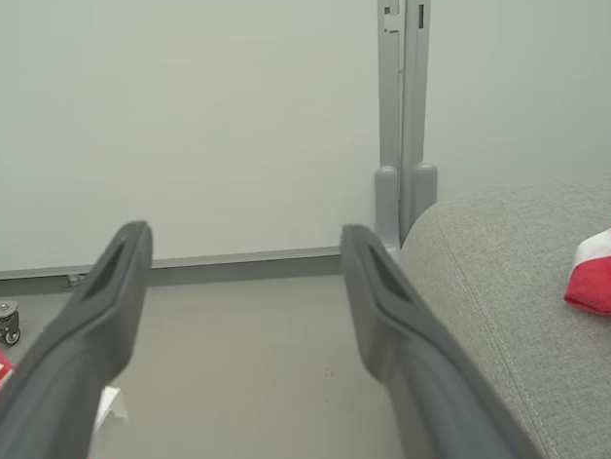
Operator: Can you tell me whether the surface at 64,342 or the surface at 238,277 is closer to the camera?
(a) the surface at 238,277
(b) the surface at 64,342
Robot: b
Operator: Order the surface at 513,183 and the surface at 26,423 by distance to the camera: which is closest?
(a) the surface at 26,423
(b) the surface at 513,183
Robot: a
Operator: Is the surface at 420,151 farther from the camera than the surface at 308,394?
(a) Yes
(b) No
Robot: a
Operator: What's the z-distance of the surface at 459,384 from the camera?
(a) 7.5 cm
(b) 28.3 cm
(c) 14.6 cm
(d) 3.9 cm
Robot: a
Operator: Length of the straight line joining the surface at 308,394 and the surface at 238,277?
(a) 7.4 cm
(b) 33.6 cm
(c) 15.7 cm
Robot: b
